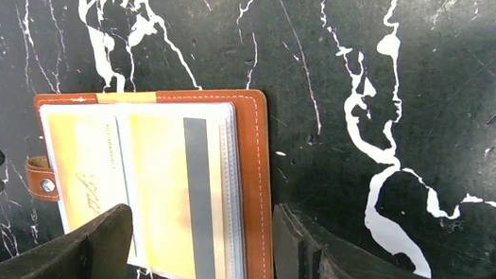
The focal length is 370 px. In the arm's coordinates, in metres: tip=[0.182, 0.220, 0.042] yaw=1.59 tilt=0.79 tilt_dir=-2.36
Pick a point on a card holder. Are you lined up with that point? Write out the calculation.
Card holder: pixel (249, 103)
Spot straight below the gripper: (226, 196)
Error right in the image ≈ 0.006 m
Error up in the image ≈ 0.041 m
Image right, in the arm's axes = (cos(yaw), sin(yaw)) = (cos(1.59), sin(1.59)) = (-0.019, 1.000)
Image up, in the arm's axes = (-sin(yaw), cos(yaw)) = (-1.000, -0.019)
Move = error right * image right + error up * image up = 0.006 * (-0.019, 1.000) + 0.041 * (-1.000, -0.019) = (-0.041, 0.005) m
Goal = tip + move = (0.182, 0.220) + (-0.041, 0.005) = (0.141, 0.225) m
Length of the move = sqrt((-0.041)^2 + 0.005^2) = 0.041 m
Lined up (within 0.02 m)? 0.041 >= 0.02, so no
